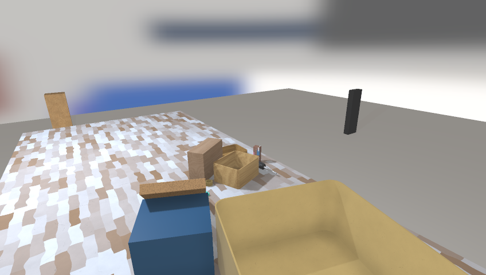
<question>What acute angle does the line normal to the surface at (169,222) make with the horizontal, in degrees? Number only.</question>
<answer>90</answer>
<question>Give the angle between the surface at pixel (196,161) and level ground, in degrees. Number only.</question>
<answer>90</answer>
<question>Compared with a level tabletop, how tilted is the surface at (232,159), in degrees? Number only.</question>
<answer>90</answer>
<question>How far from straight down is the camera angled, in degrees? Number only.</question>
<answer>71</answer>
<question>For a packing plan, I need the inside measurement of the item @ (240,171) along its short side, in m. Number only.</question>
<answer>0.079</answer>
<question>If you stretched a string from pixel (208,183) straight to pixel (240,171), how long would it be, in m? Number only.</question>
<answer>0.093</answer>
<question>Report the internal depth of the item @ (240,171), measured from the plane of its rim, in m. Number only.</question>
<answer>0.051</answer>
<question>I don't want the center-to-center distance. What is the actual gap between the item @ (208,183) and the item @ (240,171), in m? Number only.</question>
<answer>0.010</answer>
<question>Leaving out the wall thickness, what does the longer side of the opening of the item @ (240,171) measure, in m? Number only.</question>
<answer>0.099</answer>
